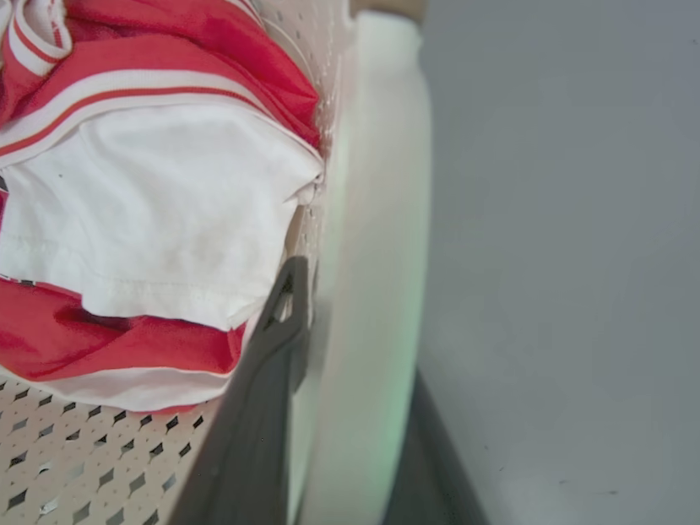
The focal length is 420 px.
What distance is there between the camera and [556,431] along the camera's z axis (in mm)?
255

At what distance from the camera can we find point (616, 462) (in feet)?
0.851

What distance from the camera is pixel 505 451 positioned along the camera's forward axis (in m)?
0.258

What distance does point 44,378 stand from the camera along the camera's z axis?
0.189 metres

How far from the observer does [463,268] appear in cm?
23.6

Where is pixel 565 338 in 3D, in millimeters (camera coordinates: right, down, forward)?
(119, 42, 244)

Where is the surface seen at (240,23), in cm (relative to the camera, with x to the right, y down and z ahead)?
(-5.0, -10.8, 18.0)

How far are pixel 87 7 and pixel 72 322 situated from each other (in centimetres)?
14.2

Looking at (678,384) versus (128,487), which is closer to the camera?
(128,487)

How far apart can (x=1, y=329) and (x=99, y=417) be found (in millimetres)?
65

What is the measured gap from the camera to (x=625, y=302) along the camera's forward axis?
24.0cm

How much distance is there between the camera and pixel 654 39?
21.1 centimetres

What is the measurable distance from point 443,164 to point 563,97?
0.068 meters

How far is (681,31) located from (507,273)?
0.148 m

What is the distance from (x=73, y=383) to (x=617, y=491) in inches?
12.24

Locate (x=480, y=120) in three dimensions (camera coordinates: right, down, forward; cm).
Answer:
(6.7, -7.4, 21.9)

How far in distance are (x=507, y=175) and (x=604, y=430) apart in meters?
0.161

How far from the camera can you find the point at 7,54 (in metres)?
0.163

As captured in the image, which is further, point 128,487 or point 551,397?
point 551,397

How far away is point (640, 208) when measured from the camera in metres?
0.230
